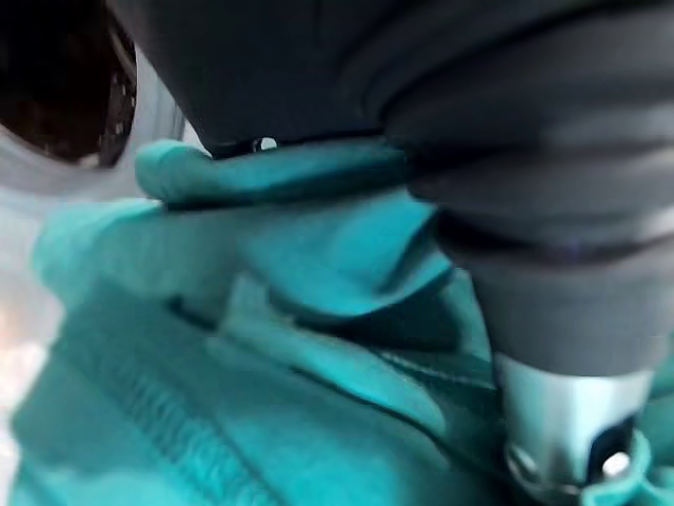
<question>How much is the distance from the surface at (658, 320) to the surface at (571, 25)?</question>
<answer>About 6.0 cm.</answer>
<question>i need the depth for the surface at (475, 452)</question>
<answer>9.0 cm from the camera.</answer>
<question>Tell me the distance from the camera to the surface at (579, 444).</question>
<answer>It's 7.0 cm away.</answer>
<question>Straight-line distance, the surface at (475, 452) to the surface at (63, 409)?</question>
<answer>Close to 12.2 cm.</answer>
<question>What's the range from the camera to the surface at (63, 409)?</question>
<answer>Roughly 10.1 cm.</answer>
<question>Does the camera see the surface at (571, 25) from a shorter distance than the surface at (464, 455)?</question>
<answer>yes</answer>
